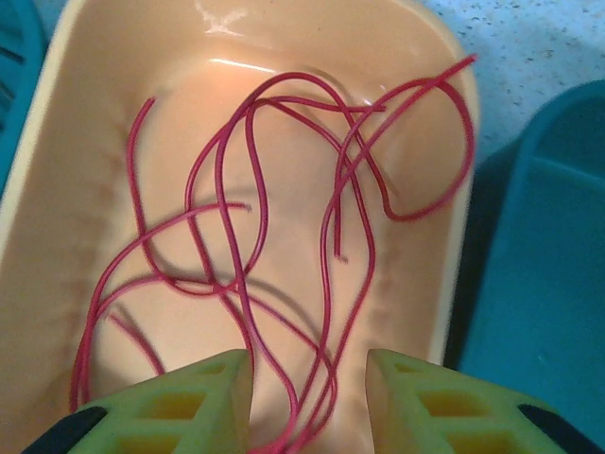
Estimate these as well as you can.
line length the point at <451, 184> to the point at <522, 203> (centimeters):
9.2
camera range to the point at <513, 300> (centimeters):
20.6
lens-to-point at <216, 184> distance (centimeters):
19.4
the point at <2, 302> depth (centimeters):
12.9
